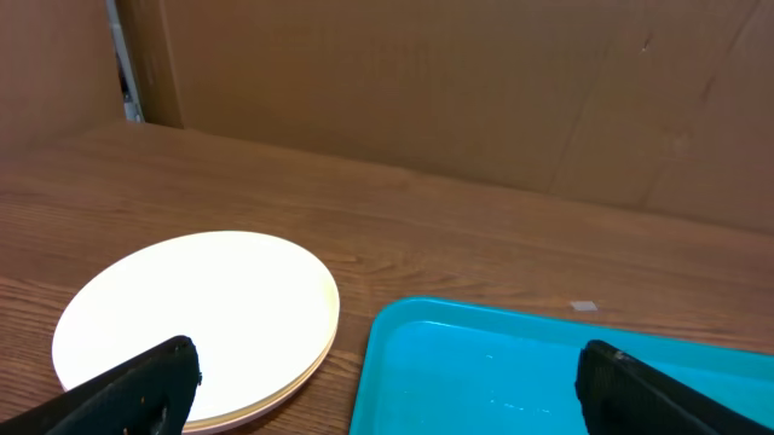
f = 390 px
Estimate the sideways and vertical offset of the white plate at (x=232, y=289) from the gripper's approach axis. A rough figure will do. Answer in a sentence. The alignment correction needed for the white plate at (x=232, y=289) in the end effector's frame is 5 inches left and 5 inches down.
